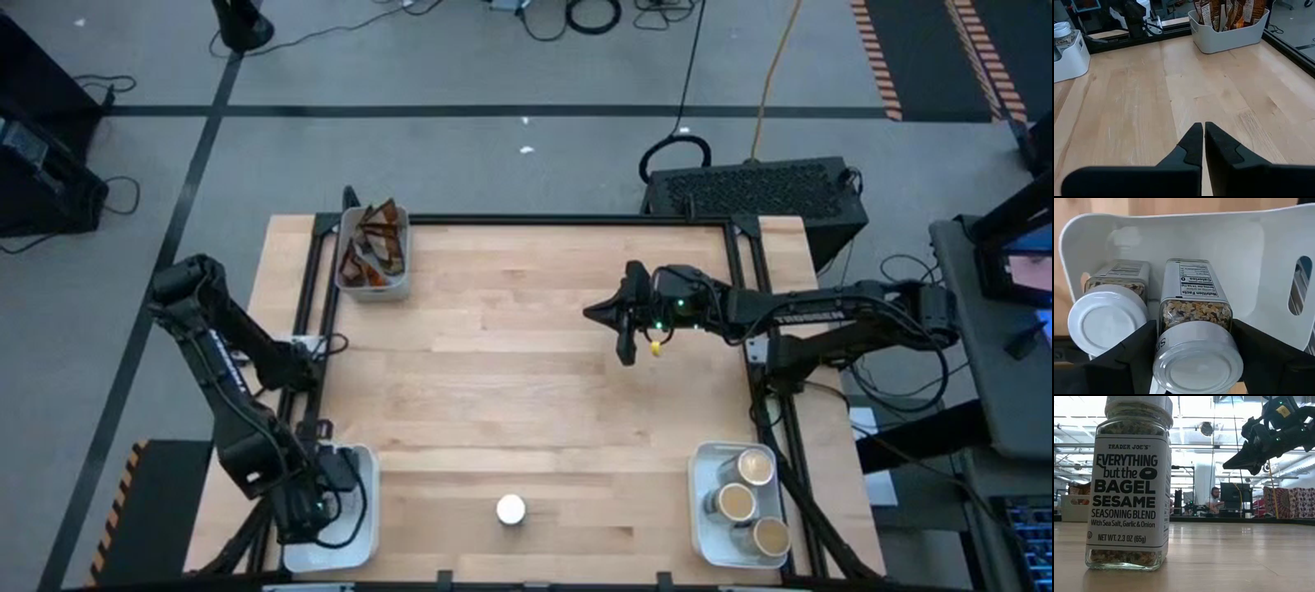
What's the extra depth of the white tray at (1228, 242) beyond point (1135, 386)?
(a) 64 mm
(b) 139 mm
b
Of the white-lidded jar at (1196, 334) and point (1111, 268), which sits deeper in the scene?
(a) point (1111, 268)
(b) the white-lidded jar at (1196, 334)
a
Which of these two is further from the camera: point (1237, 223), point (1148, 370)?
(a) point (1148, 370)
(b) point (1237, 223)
b
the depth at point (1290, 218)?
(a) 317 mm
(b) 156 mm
b
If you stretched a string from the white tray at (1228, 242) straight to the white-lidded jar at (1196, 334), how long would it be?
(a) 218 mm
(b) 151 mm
b
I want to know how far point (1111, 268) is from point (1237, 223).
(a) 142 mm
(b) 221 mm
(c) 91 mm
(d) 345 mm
a
